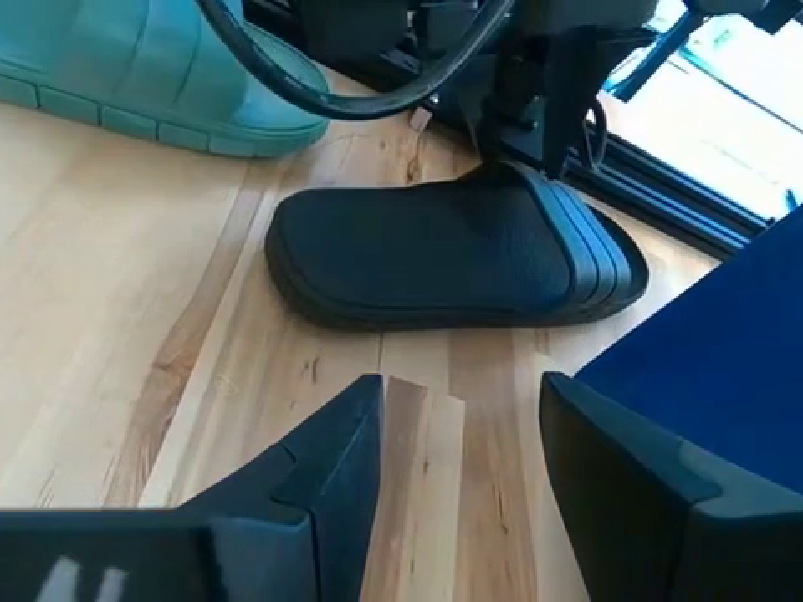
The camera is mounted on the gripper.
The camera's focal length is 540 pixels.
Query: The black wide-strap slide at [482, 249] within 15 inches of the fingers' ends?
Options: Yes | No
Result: Yes
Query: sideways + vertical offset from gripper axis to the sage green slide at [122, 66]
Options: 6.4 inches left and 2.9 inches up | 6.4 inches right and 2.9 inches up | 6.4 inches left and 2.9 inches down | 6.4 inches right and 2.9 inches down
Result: 6.4 inches left and 2.9 inches up
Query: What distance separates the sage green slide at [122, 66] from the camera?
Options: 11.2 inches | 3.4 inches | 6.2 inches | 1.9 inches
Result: 11.2 inches
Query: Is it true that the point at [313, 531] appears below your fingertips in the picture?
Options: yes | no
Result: yes
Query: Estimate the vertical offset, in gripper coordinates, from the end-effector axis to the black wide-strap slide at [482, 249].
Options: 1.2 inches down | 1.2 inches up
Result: 1.2 inches down
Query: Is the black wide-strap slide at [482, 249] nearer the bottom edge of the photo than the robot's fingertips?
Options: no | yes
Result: no
